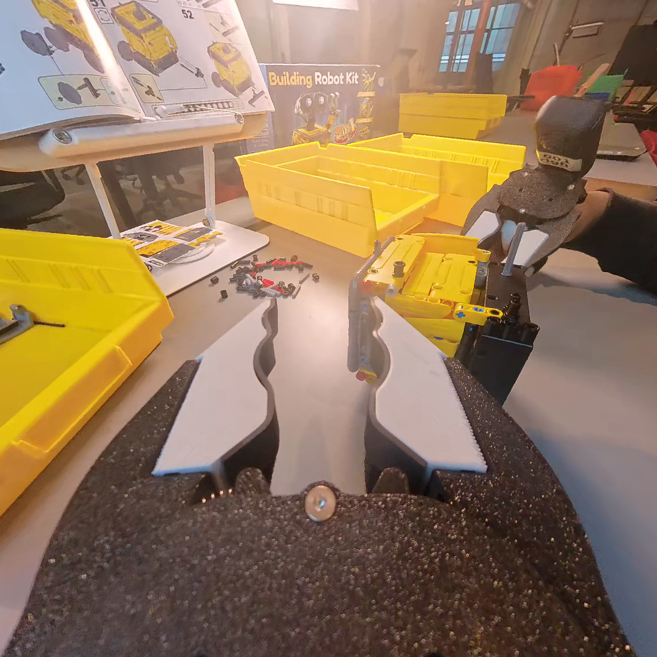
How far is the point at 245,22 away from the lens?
501 mm

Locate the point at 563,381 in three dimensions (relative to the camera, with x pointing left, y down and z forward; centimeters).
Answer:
(-21.0, 4.7, 24.7)

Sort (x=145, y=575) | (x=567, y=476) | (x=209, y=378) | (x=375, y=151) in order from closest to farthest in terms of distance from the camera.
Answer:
(x=145, y=575) < (x=209, y=378) < (x=567, y=476) < (x=375, y=151)

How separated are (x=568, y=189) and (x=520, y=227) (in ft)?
0.537

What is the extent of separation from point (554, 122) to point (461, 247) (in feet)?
0.415

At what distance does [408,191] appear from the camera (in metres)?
0.506

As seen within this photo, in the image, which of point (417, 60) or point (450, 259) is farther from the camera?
point (417, 60)

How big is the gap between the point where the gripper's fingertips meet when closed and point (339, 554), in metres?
0.119

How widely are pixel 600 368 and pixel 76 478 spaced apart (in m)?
0.435

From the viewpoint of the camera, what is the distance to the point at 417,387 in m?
0.083

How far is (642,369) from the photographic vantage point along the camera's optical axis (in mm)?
257

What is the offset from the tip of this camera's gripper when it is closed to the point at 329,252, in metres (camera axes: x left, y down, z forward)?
(-0.001, -0.104, 0.279)

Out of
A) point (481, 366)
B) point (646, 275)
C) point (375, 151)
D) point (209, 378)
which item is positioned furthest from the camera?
point (375, 151)

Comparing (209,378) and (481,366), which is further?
(481,366)

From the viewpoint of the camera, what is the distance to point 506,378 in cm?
15.6

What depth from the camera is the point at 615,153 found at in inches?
24.53

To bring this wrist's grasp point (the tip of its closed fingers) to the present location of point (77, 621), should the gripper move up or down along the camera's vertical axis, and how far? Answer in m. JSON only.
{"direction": "down", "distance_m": 0.056}

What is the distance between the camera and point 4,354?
266 millimetres

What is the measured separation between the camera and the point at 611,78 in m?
3.032

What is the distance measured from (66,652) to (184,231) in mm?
524

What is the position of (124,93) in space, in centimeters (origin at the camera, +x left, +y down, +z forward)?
(19.5, -22.3, 26.3)

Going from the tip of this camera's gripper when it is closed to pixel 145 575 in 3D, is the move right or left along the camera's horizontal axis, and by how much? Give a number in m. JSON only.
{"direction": "left", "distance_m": 0.029}

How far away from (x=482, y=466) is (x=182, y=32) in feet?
1.572

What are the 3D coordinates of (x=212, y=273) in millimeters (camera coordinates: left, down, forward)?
(162, -76, 386)

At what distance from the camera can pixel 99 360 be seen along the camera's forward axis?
0.200 meters

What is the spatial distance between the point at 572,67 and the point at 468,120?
9.231 ft

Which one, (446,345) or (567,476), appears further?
(567,476)
